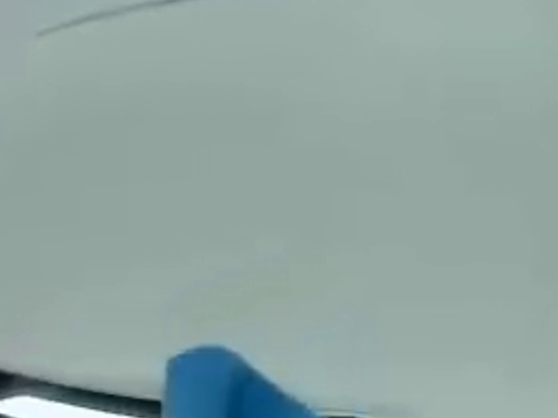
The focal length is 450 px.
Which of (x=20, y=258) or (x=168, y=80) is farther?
(x=168, y=80)

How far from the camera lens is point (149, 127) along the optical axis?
0.816 feet

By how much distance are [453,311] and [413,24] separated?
205 millimetres

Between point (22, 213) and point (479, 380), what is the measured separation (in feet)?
0.78

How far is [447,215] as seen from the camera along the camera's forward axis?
185 mm

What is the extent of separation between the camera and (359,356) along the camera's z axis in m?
0.15

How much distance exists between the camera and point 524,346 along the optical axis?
5.73 inches

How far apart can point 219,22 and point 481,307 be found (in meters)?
0.26

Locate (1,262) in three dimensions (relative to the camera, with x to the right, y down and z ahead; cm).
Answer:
(-14.3, 2.6, 20.3)

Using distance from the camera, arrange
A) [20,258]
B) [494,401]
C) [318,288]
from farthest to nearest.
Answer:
[20,258], [318,288], [494,401]

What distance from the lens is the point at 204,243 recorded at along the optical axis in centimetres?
19.2

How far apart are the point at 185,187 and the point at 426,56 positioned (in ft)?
0.54

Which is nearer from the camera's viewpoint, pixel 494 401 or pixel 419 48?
pixel 494 401

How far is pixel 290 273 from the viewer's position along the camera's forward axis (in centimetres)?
17.7

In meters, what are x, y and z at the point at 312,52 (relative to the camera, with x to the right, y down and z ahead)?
(0.024, -0.097, 0.272)

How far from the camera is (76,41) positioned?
34.8cm

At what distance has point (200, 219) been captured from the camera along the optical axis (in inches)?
7.90

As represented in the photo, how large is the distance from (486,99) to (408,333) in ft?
0.47

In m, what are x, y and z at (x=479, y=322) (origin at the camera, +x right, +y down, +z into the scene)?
(0.076, 0.039, 0.154)

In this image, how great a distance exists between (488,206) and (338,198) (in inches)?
2.68

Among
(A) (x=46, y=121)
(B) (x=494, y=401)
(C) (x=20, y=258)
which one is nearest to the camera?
(B) (x=494, y=401)

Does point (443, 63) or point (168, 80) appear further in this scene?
point (168, 80)

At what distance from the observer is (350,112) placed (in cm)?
23.2
